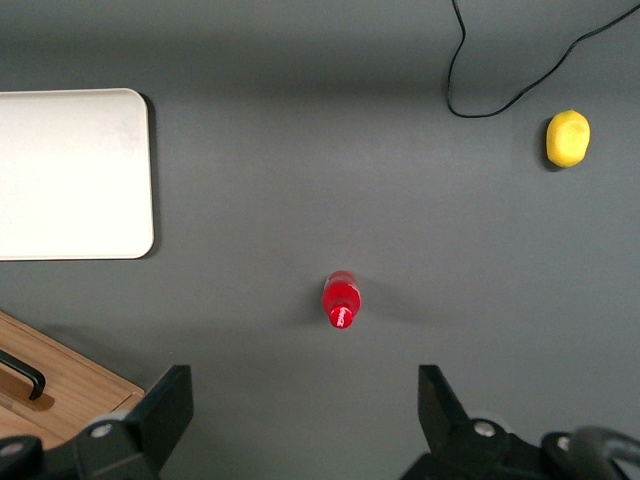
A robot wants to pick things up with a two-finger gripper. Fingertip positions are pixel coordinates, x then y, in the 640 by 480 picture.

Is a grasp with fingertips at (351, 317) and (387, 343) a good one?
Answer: No

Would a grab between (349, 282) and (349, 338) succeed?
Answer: Yes

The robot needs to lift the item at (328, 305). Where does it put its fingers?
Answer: [[318, 311], [367, 305]]

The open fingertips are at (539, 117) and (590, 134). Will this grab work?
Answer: Yes

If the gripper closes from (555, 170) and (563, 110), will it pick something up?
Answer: Yes

